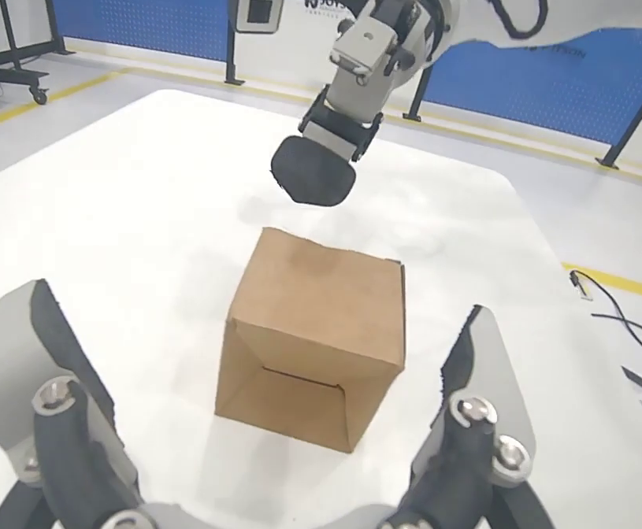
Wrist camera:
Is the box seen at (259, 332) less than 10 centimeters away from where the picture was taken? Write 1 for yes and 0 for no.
0

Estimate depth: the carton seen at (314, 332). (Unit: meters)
0.162

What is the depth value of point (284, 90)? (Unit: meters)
3.028

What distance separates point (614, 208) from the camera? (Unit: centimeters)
234.1

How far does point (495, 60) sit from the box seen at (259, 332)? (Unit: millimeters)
3283

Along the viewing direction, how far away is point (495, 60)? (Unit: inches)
111.2

